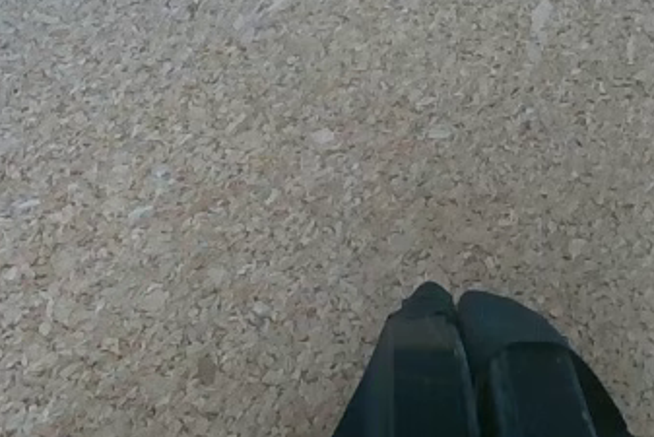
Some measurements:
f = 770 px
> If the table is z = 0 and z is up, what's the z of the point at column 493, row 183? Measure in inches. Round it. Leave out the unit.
0
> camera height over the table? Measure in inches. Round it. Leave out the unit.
4
